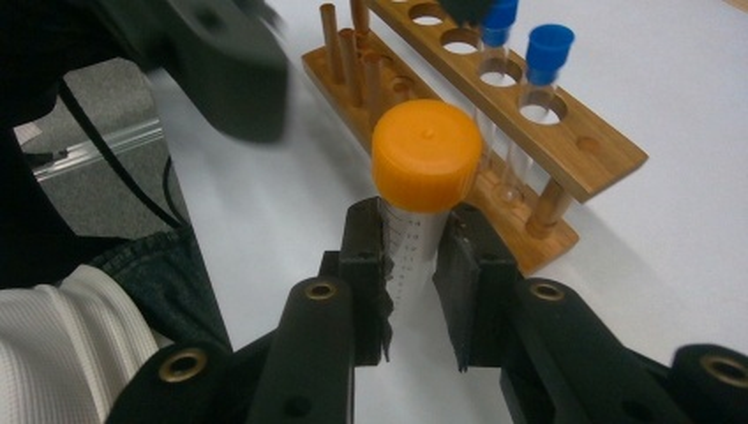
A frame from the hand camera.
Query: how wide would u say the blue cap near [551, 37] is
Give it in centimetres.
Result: 1.5 cm
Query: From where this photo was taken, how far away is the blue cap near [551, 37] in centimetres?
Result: 14.5 cm
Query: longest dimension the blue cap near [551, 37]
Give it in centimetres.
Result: 2.1 cm
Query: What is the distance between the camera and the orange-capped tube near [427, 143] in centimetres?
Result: 5.8 cm
